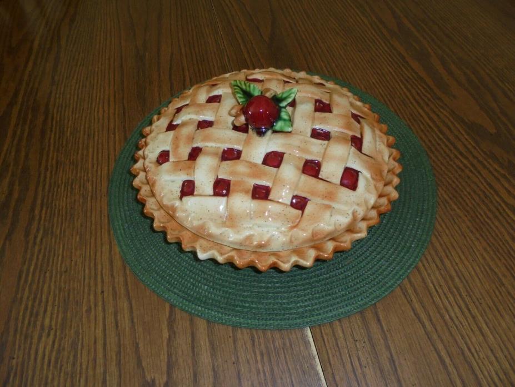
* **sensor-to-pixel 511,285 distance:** 629 mm
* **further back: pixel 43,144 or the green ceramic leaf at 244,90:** pixel 43,144
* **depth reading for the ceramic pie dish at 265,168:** 591 mm
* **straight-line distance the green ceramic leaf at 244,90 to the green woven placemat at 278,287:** 214 mm
